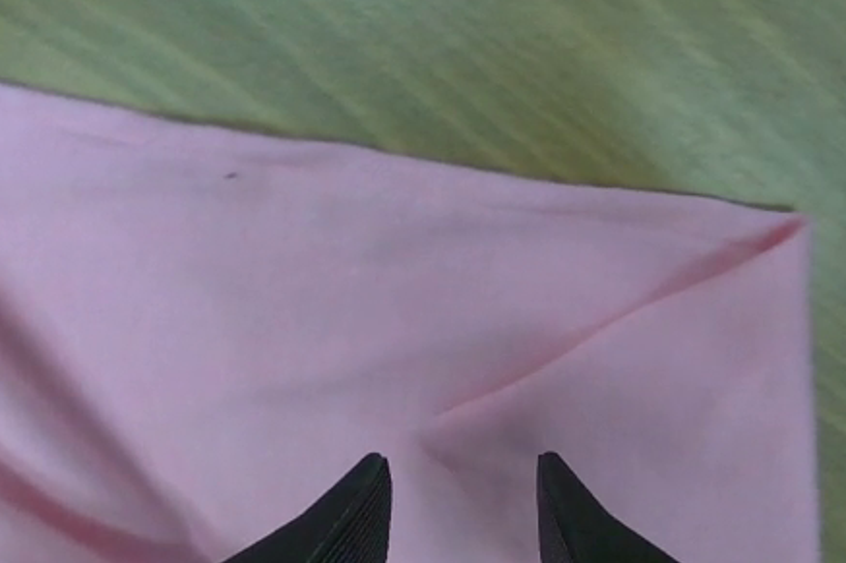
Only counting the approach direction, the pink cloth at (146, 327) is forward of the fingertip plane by 3.1 centimetres.
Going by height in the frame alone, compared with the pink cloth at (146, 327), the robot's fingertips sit lower.
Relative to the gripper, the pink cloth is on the left.
